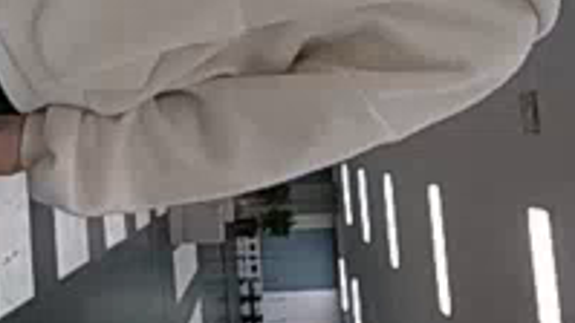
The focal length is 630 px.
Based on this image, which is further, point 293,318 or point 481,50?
point 293,318

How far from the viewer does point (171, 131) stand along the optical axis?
683mm

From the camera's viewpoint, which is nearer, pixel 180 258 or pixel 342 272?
pixel 180 258

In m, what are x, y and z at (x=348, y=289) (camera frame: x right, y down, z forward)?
(1.158, 2.606, 13.534)

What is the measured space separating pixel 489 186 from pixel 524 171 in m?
0.678

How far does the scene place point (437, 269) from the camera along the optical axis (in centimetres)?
658.2

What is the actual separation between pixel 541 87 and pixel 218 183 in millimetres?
3619

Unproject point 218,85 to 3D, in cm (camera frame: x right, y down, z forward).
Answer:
(-7.6, -8.3, 67.9)

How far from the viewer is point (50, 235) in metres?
2.943

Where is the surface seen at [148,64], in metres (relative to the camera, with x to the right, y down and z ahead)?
(-0.147, -0.102, 0.648)

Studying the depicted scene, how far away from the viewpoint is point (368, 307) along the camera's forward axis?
36.966 ft

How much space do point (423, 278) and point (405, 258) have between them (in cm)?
79.7

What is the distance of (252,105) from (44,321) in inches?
98.96

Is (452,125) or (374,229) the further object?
(374,229)

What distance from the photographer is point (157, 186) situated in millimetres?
700

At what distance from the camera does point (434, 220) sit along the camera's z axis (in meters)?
6.504

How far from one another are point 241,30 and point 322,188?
13.598 metres

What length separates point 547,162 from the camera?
400.1 cm

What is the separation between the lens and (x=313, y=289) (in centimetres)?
1402.6

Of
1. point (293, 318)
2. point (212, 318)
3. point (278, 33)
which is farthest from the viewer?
point (293, 318)

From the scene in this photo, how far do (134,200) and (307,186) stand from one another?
13480mm

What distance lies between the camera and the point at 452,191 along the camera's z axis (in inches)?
234.70

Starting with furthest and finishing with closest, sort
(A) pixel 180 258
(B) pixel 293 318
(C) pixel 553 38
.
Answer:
(B) pixel 293 318 → (A) pixel 180 258 → (C) pixel 553 38
